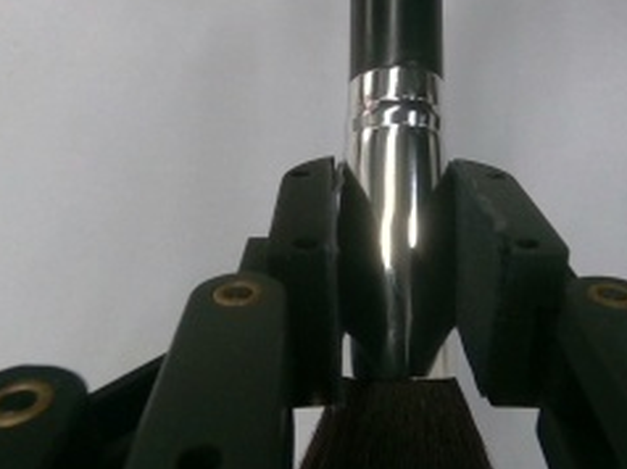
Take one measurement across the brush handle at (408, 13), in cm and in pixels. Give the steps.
Actual size ≈ 1.4 cm
Opposite edges: (351, 13), (441, 13)
Size in pixels = 441 - 351 = 90 px
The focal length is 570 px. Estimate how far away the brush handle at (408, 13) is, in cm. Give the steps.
Distance from the camera = focal length * actual size / size in pixels = 570 * 1.4 / 90 = 8.9 cm
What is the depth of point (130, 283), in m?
0.185
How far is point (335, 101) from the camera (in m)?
0.188
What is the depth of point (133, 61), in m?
0.200
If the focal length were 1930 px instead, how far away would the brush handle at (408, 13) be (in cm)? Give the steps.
Distance from the camera = focal length * actual size / size in pixels = 1930 * 1.4 / 90 = 30.0 cm
